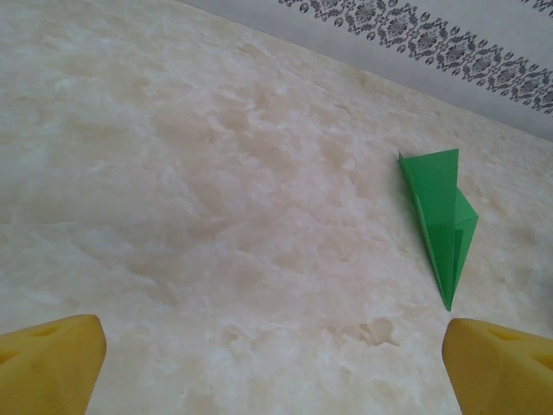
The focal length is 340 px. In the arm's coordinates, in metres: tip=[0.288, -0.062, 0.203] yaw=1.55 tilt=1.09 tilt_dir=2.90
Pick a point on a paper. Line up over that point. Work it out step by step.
Paper: pixel (448, 218)
Going straight down, the gripper lands at: (169, 394)
Error right in the picture ≈ 0.277 m
Error up in the picture ≈ 0.189 m
Picture right, in the arm's axes = (cos(yaw), sin(yaw)) = (cos(1.55), sin(1.55)) = (0.021, 1.000)
Picture up, in the arm's axes = (-sin(yaw), cos(yaw)) = (-1.000, 0.021)
Move = error right × picture right + error up × picture up = 0.277 × (0.021, 1.000) + 0.189 × (-1.000, 0.021) = (-0.183, 0.281) m
Goal = tip + move = (0.288, -0.062) + (-0.183, 0.281) = (0.105, 0.219) m
Length of the move = √((-0.183)² + 0.281²) = 0.335 m
Lined up to begin with (within 0.02 m)? 0.335 ≥ 0.02, so no
